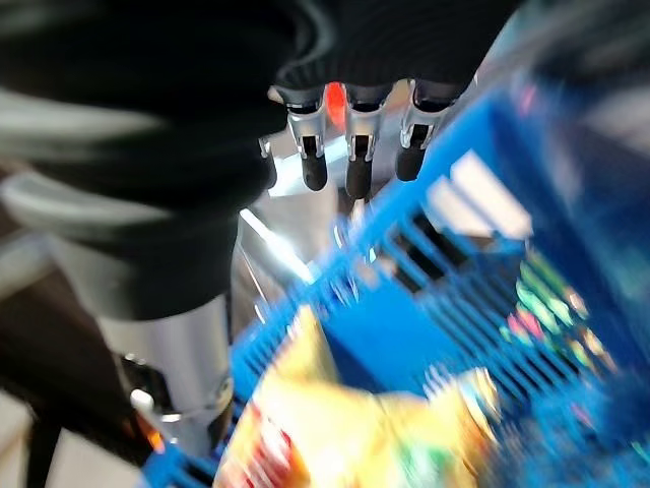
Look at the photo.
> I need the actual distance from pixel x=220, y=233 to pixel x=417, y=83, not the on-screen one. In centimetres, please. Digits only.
8.1
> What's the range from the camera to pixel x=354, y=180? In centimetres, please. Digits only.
18.8
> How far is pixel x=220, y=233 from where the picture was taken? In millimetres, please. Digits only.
71
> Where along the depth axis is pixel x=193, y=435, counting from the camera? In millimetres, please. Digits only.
114
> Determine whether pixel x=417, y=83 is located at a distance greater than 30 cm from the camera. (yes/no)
no
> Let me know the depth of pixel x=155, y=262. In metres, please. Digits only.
0.069
